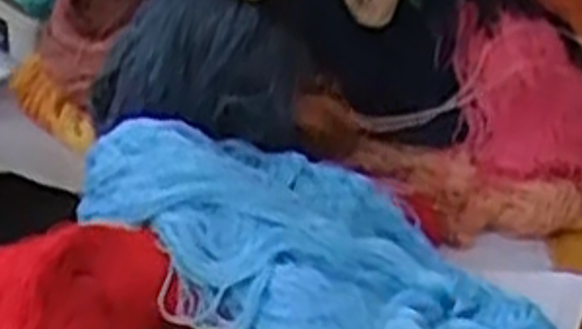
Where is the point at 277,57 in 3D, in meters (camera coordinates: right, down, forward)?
(-0.011, -0.086, 0.997)

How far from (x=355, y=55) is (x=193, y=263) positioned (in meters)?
0.288

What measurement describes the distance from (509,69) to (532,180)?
0.321 feet

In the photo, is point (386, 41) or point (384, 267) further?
point (386, 41)

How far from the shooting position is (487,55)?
105.2 cm

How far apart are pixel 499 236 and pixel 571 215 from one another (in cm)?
6.7

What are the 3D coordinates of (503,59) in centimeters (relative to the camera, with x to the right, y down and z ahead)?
(18.0, -8.9, 105.0)

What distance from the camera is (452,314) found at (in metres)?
0.835

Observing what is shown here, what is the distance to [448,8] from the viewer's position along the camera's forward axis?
1.053 metres

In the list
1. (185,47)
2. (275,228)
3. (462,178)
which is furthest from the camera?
(462,178)

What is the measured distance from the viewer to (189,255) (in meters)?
0.843

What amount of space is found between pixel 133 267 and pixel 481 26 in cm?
39.3

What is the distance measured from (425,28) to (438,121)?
81 mm

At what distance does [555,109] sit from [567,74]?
0.142 ft

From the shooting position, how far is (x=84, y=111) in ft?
3.418

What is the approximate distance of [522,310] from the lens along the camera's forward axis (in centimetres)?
83.7

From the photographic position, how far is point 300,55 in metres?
1.015

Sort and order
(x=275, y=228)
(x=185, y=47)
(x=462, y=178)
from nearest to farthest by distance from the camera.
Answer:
(x=275, y=228)
(x=185, y=47)
(x=462, y=178)

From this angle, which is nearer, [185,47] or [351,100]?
[185,47]

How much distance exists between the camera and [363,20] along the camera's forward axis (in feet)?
3.428

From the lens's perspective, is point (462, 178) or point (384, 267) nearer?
point (384, 267)

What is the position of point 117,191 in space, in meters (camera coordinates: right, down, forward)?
(-0.125, 0.020, 0.901)

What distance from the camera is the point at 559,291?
90.2 cm
